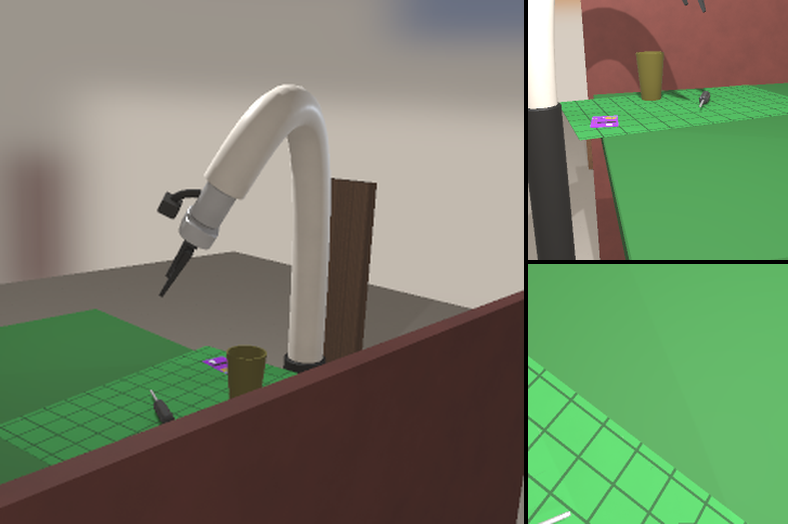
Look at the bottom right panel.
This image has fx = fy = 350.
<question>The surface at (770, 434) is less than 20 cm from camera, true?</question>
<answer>No.</answer>
